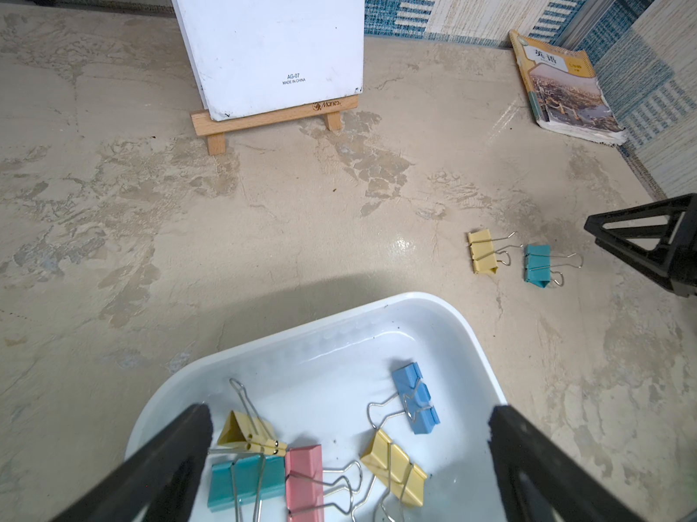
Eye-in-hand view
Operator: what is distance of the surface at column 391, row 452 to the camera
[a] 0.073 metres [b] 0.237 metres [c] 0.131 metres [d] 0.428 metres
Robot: [b] 0.237 metres
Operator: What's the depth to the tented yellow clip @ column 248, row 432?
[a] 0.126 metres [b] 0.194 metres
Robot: [b] 0.194 metres
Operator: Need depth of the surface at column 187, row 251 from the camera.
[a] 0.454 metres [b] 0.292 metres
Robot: [b] 0.292 metres
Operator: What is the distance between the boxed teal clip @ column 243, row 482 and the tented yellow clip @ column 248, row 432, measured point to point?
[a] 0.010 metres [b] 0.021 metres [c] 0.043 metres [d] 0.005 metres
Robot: [c] 0.043 metres
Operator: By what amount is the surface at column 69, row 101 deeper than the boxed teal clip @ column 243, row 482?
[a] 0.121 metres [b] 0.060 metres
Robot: [a] 0.121 metres
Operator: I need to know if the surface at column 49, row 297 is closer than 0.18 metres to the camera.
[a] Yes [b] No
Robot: [b] No
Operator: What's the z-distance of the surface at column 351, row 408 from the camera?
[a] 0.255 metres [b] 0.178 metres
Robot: [a] 0.255 metres
